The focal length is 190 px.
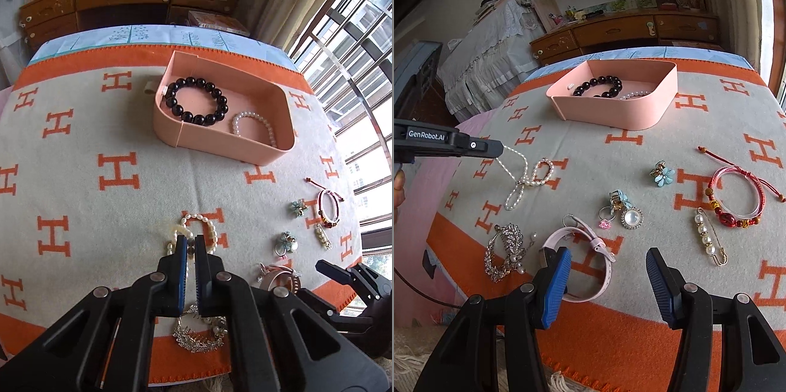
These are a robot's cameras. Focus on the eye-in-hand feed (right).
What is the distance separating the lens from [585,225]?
165 mm

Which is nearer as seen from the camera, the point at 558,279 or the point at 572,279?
the point at 558,279

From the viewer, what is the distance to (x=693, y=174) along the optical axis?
0.525ft

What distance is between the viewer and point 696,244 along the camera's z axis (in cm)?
13.0

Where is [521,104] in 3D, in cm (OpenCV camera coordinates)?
(-17.0, -22.2, 39.1)

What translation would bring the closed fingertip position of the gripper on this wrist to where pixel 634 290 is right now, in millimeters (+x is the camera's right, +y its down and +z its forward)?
(20, 31, 6)

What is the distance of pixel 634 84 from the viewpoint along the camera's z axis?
0.265 metres

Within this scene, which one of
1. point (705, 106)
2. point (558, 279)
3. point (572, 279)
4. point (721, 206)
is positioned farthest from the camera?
point (705, 106)

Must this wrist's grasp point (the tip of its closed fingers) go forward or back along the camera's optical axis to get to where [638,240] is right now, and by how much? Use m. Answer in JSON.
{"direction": "forward", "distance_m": 0.025}

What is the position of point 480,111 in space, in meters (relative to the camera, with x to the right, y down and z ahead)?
(-1.167, -0.892, 1.549)

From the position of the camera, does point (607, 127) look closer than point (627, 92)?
Yes

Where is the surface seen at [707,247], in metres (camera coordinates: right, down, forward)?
(0.093, 0.040, 0.122)

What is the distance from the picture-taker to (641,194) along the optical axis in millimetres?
170

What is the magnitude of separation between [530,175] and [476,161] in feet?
0.634

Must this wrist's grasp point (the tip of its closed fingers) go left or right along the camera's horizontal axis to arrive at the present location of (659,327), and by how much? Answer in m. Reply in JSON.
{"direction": "right", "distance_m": 0.037}

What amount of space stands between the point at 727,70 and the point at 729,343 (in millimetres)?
424

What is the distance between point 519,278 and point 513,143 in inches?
9.17

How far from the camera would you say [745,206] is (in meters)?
0.125

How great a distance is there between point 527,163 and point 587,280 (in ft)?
0.603

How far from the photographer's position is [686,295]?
0.065 metres

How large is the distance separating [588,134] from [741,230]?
0.691 feet

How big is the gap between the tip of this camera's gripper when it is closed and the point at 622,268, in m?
0.027

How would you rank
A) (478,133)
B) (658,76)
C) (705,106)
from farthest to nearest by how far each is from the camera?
(478,133)
(658,76)
(705,106)

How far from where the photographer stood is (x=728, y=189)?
13.9 centimetres

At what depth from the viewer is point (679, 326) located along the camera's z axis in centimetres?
5.7

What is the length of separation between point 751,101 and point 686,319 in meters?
0.308

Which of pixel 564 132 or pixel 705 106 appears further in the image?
pixel 564 132
